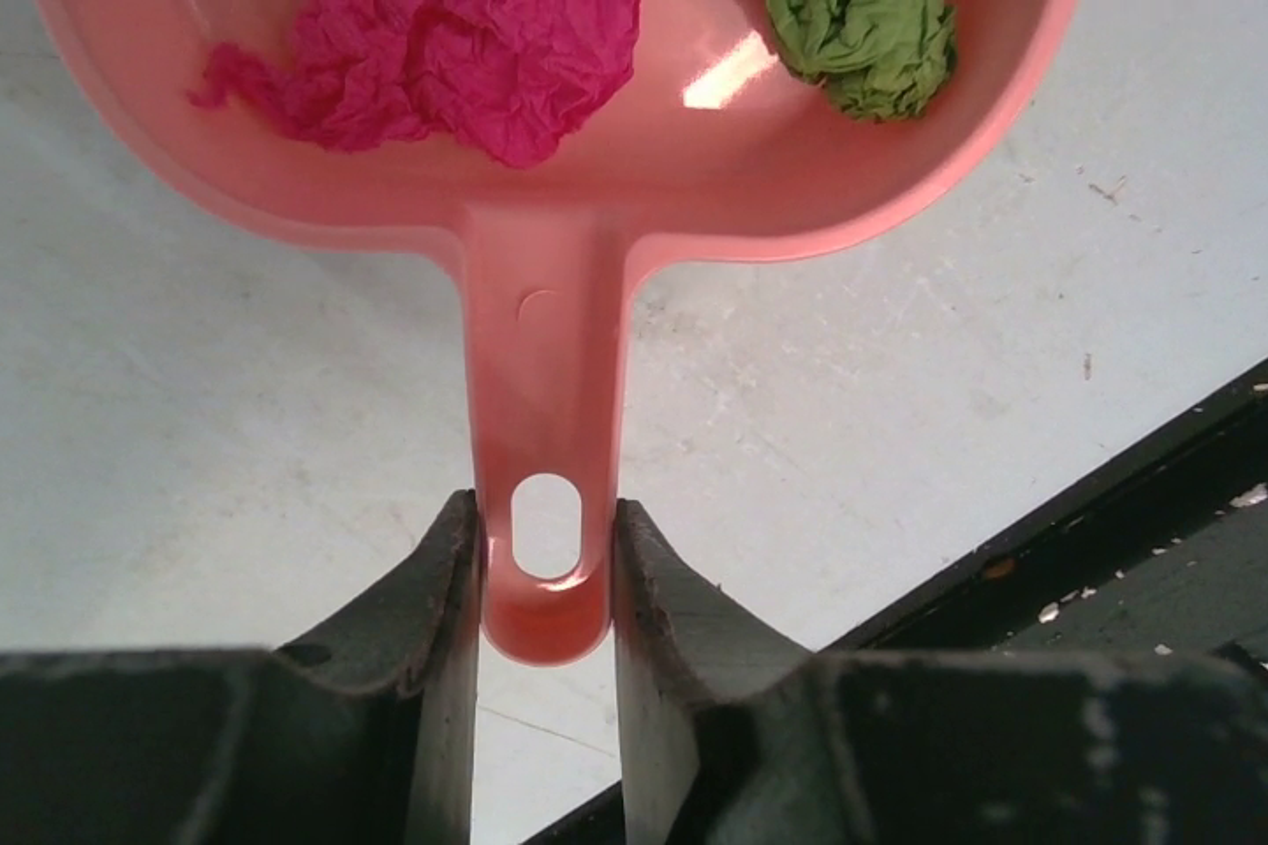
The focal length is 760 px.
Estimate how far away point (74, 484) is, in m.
0.229
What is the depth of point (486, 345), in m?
0.121
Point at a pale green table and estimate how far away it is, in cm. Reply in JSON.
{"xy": [83, 389], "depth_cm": 21.2}
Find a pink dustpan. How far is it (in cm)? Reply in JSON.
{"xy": [548, 352], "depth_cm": 12.1}
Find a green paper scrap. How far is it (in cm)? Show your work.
Location: (867, 43)
Edges: (782, 60), (955, 60)
Size in pixels = 955 - 782 = 173 px
Actual size ≈ 2.6 cm
Depth = focal length · actual size / size in pixels = 760 · 2.6 / 173 = 11.4 cm
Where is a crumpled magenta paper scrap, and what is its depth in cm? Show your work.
Location: (471, 73)
Edges: (203, 84), (624, 84)
Size in pixels = 624 - 203 = 421 px
Actual size ≈ 6.8 cm
Depth = focal length · actual size / size in pixels = 760 · 6.8 / 421 = 12.3 cm
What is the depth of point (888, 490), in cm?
19.6
